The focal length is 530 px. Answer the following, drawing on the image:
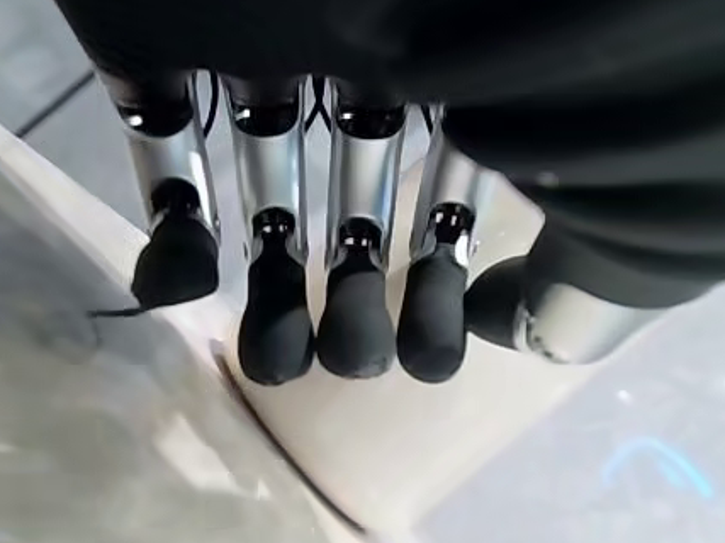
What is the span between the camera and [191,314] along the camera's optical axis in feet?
0.718

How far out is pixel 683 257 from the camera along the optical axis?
0.242ft

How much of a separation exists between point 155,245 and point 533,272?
0.081 m

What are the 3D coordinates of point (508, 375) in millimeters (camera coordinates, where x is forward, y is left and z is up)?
(216, -59, -43)

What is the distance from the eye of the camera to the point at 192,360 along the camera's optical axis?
166 millimetres

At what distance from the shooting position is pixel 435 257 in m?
0.130

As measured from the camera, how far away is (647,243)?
0.238ft

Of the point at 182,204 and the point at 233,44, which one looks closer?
the point at 233,44

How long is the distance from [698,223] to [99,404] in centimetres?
10.0

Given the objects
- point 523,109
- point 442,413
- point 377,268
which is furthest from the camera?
point 442,413

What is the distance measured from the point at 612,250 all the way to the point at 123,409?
9.5cm

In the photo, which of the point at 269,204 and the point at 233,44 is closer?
the point at 233,44

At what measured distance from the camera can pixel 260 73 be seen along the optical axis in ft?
0.251

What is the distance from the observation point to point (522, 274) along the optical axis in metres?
0.108

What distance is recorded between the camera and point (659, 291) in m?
0.082

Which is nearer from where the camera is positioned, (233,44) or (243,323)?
(233,44)

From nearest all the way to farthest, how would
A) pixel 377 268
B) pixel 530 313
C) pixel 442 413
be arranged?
pixel 530 313 → pixel 377 268 → pixel 442 413

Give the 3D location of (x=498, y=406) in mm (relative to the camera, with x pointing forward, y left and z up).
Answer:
(218, -55, -56)

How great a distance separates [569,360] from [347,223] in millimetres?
61

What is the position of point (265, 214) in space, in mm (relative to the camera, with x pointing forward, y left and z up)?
(137, 25, 15)

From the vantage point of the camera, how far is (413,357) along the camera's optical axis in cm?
12.1
